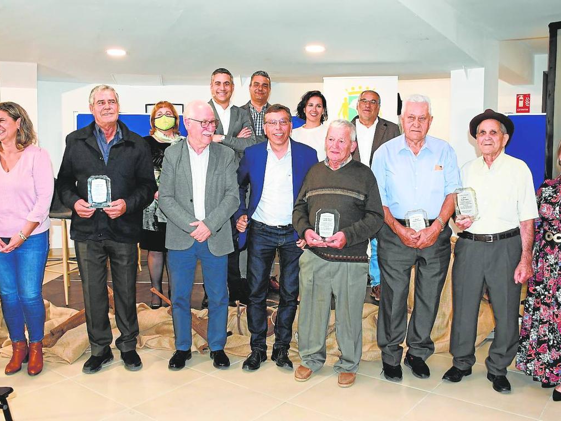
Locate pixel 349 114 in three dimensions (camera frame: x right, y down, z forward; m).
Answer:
(0.74, -1.03, 5.81)

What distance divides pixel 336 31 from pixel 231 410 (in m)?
3.50

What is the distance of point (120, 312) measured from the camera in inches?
138

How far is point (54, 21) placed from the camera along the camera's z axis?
4677 mm

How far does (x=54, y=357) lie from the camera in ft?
12.2

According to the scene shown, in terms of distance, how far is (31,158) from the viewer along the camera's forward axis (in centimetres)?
334

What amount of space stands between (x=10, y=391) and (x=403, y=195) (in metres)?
2.24

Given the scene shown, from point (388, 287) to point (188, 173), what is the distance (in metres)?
1.41

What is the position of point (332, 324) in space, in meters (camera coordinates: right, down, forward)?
(0.38, 0.83, 3.94)

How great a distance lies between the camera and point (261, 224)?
3404mm

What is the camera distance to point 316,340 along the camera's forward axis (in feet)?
10.9

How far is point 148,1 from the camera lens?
4174 mm

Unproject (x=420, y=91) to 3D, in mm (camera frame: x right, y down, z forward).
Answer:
(2305, -1959, 8907)

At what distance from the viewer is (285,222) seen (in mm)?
3383

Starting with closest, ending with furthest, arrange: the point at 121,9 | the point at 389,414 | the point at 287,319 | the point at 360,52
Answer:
the point at 389,414 → the point at 287,319 → the point at 121,9 → the point at 360,52

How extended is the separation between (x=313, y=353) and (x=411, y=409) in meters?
0.68

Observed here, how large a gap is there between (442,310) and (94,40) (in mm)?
4104

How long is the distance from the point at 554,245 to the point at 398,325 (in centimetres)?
100

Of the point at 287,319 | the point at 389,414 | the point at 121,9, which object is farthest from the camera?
the point at 121,9

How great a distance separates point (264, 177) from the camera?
341 cm

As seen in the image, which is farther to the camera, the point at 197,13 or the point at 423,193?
the point at 197,13

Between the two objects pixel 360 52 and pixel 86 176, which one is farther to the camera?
pixel 360 52
